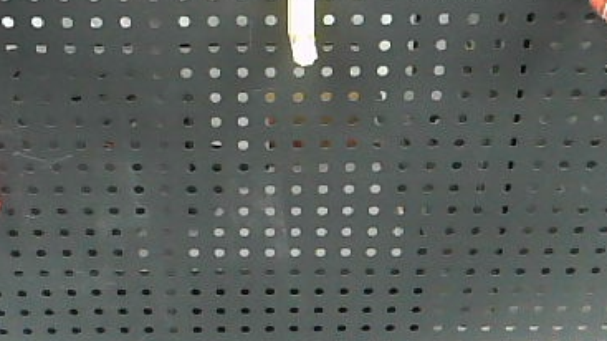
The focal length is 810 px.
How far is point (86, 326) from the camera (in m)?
0.535
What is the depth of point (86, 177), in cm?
48.4
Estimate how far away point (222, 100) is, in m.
0.463
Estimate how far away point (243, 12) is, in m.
0.441
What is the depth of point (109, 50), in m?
0.449
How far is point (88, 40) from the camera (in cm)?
44.4
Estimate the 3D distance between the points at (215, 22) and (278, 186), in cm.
11.0
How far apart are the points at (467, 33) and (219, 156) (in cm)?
15.8
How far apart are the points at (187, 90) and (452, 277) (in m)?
0.212
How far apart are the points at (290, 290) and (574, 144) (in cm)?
19.7
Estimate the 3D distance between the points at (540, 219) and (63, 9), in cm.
31.1
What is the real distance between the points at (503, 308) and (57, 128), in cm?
30.9
